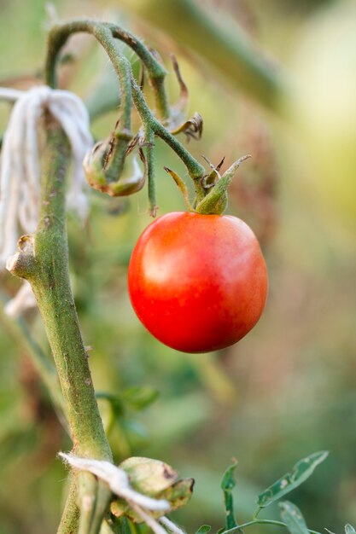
Distance (the green plant stem at pixel (61, 306), the green leaf at pixel (291, 478)):
10.4 centimetres
the ripe tomato fruit camera distance:
33.7 centimetres
the point at (148, 294) to the ripe tomato fruit at pixel (198, 280) dist:
2.0 centimetres
camera depth of the green leaf at pixel (291, 478):
36.2 centimetres
Euclidean the point at (77, 407)–the point at (52, 114):
17.4 centimetres
